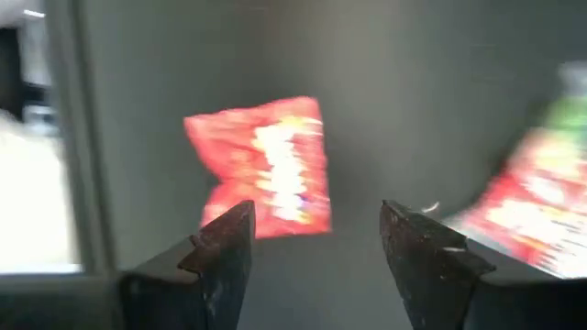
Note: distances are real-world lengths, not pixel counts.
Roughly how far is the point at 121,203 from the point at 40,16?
0.123 metres

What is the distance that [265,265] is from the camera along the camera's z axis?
0.191 metres

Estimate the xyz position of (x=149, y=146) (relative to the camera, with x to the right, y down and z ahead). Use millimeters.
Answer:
(-89, -10, 185)

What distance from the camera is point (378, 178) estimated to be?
0.597 feet

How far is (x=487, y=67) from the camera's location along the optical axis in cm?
17.3

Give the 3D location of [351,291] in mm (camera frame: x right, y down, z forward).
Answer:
(38, 82, 190)

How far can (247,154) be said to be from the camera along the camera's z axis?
6.83 inches

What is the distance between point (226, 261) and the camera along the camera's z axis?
68mm

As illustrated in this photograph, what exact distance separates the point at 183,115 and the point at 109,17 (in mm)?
72

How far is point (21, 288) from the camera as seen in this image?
1.33 inches

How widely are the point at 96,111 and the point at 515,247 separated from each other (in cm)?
27.0

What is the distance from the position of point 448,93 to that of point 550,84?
0.060 meters

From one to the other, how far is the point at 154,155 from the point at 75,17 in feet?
0.309

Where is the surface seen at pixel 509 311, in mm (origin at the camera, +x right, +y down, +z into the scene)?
(39, 27, 53)

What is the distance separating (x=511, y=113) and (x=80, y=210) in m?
0.274

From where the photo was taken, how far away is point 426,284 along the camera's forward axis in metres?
0.078

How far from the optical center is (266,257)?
0.624 feet

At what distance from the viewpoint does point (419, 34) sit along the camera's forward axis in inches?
6.78

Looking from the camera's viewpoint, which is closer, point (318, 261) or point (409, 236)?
point (409, 236)
